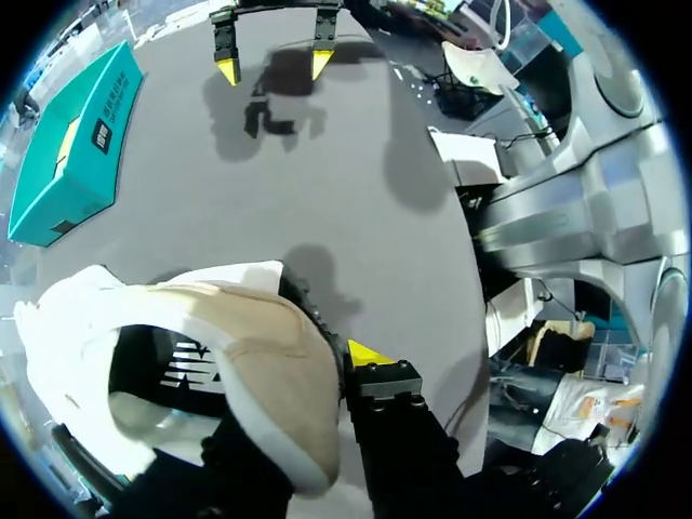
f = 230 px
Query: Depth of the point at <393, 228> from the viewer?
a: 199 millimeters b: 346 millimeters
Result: b: 346 millimeters
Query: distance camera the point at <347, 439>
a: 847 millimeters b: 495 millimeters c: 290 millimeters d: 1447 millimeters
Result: c: 290 millimeters
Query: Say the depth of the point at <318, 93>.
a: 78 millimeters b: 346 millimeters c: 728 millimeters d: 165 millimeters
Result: b: 346 millimeters
